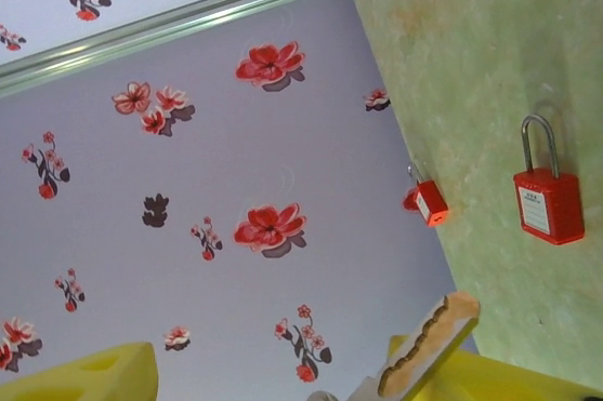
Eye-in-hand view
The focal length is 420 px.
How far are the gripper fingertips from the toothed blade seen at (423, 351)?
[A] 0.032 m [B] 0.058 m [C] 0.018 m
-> A
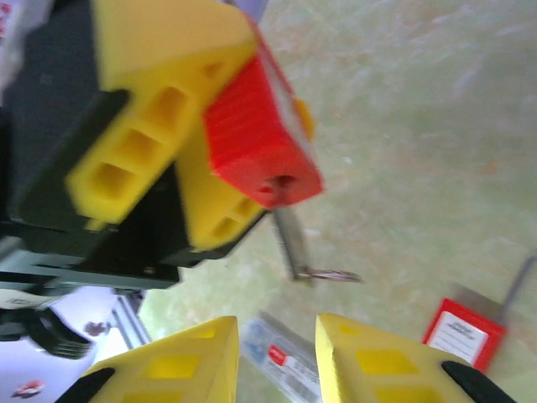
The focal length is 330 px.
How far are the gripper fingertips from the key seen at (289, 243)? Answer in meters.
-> 0.026 m
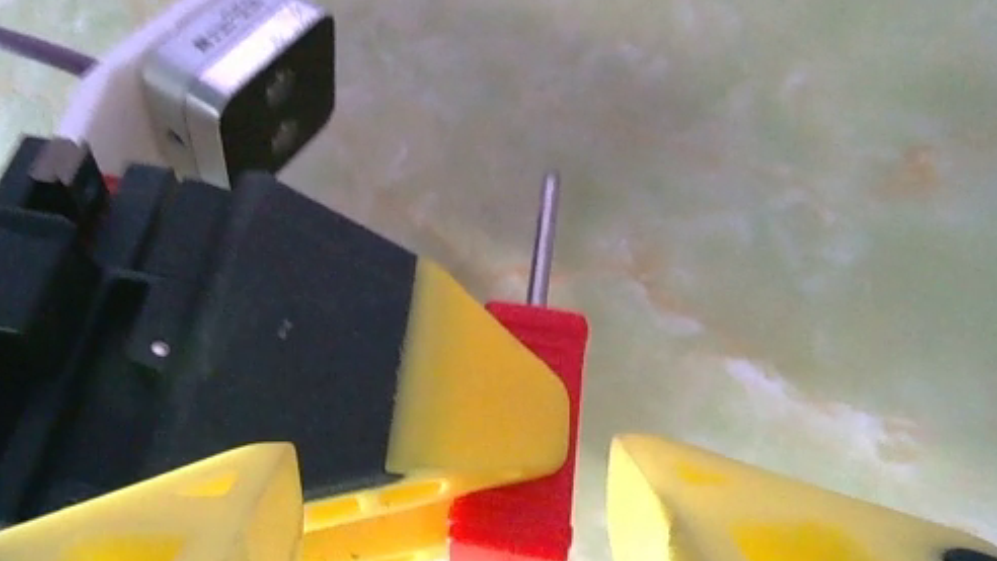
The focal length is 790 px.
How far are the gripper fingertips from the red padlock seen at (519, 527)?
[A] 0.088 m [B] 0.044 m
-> B
